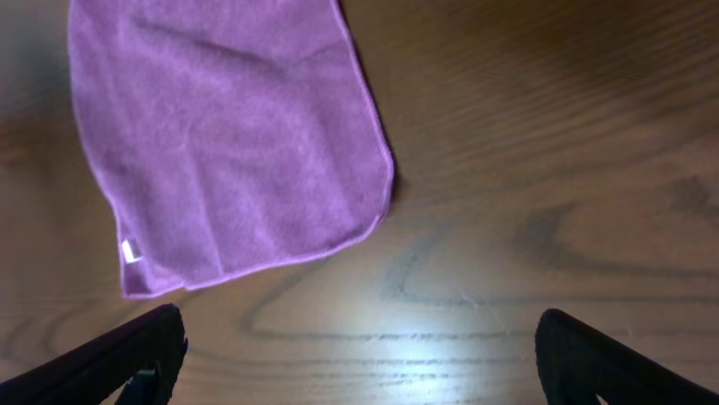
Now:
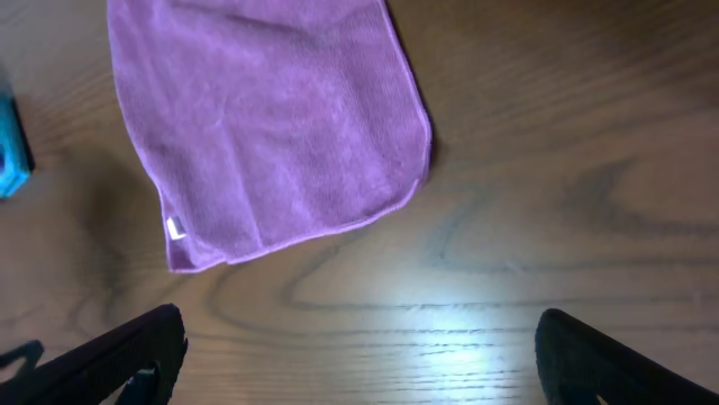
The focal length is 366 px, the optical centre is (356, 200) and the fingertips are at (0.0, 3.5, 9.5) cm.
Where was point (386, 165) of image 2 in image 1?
[349, 198]
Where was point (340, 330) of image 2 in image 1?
[301, 359]
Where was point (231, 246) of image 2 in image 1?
[191, 272]
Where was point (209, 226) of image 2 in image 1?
[168, 250]
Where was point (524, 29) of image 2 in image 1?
[482, 76]
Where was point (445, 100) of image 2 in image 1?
[407, 139]
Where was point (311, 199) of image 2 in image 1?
[274, 227]
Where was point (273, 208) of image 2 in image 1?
[235, 235]
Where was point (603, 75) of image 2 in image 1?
[553, 124]
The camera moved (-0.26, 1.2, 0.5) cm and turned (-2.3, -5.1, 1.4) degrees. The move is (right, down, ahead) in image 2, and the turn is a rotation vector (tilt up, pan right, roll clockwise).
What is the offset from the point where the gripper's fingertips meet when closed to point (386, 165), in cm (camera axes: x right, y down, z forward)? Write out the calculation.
In image 1: (349, 198)
Lens distortion: small
Without the rotation = (349, 198) rotated by (2.3, 5.1, -1.4) degrees = (381, 183)
Disparity in y = 183 - 165 = 18 px
Pixels from centre = 183 - 200 = -17 px
Depth = (focal length × move down - pixels from centre × move ahead) / disparity = (366 × 1.2 - (-17) × 0.5) / 18 = (439.2 - (-8.5)) / 18 = 447.7 / 18 = 24.9 cm
Right of the camera = (x - centre x) × depth / focal length = (386 - 356) × 24.9 / 366 = 2.0 cm
Down from the camera = (y - centre y) × depth / focal length = (165 - 200) × 24.9 / 366 = -2.4 cm
Offset = (right, down, depth) - fingertips = (2.0, -2.4, 24.9) - (0.0, 3.5, 9.5) = (2.0, -5.9, 15.4) cm
Would the fingertips close on that exact spot? no
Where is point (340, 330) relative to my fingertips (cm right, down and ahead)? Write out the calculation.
In image 1: (301, 359)
Lens distortion: small, but there's too little parallax to triangulate reliably
Estimated depth ≈ 28.7 cm
Right of the camera = (x - centre x) × depth / focal length = (340 - 356) × 28.7 / 366 = -1.3 cm
Down from the camera = (y - centre y) × depth / focal length = (330 - 200) × 28.7 / 366 = 10.2 cm
Offset = (right, down, depth) - fingertips = (-1.3, 10.2, 28.7) - (0.0, 3.5, 9.5) = (-1.3, 6.7, 19.2) cm
Would the fingertips close on that exact spot? no
